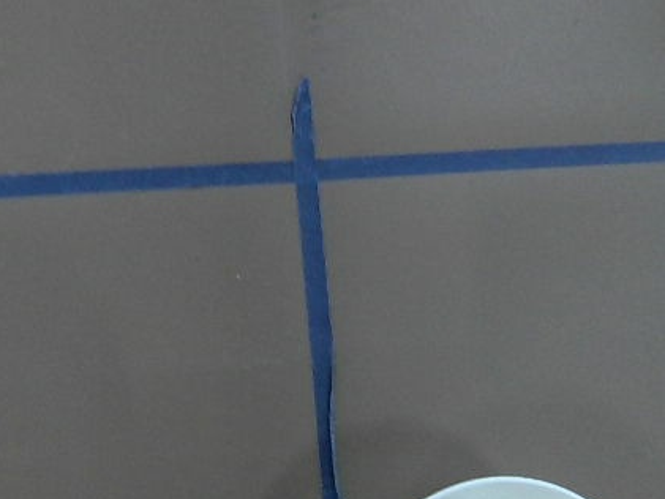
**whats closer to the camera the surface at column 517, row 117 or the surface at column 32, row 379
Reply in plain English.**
The surface at column 32, row 379 is the nearer one.

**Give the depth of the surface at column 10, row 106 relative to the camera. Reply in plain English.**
It's about 284 millimeters away.

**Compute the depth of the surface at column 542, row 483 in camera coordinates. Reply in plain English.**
The depth is 269 millimeters.

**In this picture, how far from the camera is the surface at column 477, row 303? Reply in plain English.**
Its depth is about 299 millimeters.

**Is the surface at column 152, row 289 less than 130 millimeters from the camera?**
No.

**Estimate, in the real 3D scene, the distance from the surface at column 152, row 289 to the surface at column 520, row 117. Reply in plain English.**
Around 169 millimeters, point to point.

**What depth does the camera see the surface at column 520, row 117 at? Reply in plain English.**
It's 317 millimeters away.

